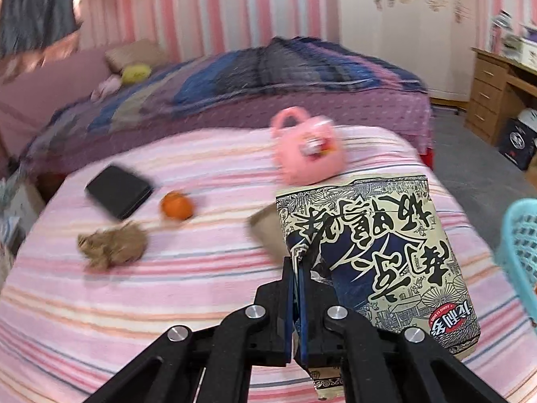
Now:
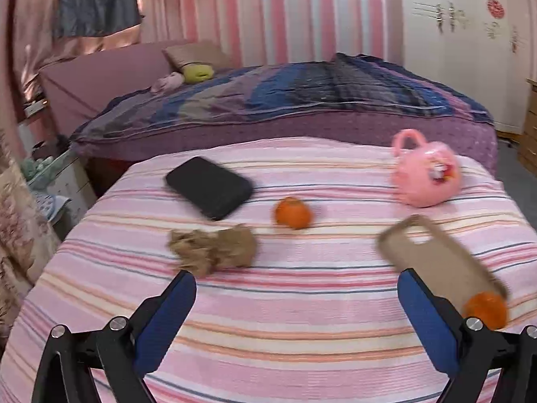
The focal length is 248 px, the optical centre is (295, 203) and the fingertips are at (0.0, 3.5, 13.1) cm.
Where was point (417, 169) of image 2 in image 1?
[291, 147]
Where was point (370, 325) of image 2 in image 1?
[230, 306]
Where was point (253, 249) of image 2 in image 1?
[140, 243]
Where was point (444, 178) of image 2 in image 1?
[322, 152]
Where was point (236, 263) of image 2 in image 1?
[125, 257]
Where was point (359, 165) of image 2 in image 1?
[251, 150]
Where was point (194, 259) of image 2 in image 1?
[95, 256]
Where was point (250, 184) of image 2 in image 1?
[150, 182]
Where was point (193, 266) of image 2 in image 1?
[95, 263]
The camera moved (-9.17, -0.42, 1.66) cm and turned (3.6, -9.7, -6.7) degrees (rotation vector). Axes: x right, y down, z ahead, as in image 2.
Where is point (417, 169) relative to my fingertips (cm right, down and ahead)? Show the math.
Match in image 1: (291, 147)
Lens distortion: too large to triangulate
Depth ≈ 26.1 cm
Right of the camera ≈ 14.2 cm
Down from the camera ≈ -3.9 cm
Offset = (right, down, depth) - fingertips = (14.2, -3.9, 26.1) - (0.0, 3.5, 13.1) = (14.2, -7.4, 13.0) cm
If I closed now, would that point be between the fingertips? no
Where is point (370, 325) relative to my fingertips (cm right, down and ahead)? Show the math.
Match in image 1: (230, 306)
Lens distortion: too large to triangulate
Depth ≈ 17.5 cm
Right of the camera ≈ 6.0 cm
Down from the camera ≈ 9.8 cm
Offset = (right, down, depth) - fingertips = (6.0, 9.8, 17.5) - (0.0, 3.5, 13.1) = (6.0, 6.3, 4.4) cm
If I closed now, would that point be between the fingertips? no
